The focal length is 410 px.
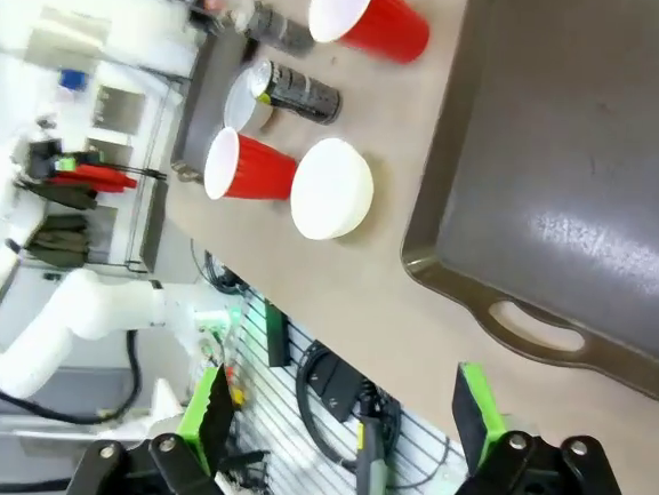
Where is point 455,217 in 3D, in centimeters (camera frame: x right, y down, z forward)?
(11.6, -2.8, 37.0)

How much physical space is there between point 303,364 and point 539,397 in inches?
19.67

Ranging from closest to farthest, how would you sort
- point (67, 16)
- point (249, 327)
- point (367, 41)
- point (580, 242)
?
1. point (580, 242)
2. point (367, 41)
3. point (249, 327)
4. point (67, 16)

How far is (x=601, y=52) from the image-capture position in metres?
0.262

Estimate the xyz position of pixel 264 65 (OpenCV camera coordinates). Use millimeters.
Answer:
(-77, -214, 454)

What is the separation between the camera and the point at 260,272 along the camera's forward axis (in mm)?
621

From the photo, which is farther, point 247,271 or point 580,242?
point 247,271

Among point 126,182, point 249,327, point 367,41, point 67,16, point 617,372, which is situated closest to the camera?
point 617,372

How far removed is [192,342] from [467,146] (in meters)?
0.810

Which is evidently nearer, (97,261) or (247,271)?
(247,271)

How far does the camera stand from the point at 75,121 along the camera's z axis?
12.094ft

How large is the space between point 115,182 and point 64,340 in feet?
12.905

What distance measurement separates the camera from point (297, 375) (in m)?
0.733

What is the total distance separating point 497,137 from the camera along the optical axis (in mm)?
340

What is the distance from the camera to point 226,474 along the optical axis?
2.789 ft

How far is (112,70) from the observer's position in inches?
148.49

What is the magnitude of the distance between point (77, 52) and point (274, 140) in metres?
4.119

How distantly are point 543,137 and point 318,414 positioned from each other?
1.949 ft

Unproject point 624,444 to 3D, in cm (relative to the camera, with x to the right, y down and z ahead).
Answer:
(21.7, 14.4, 22.6)

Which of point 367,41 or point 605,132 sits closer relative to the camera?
point 605,132

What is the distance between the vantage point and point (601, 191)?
26.4 cm

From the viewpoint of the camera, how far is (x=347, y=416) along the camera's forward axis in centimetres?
63.2

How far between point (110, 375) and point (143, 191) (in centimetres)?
242.1
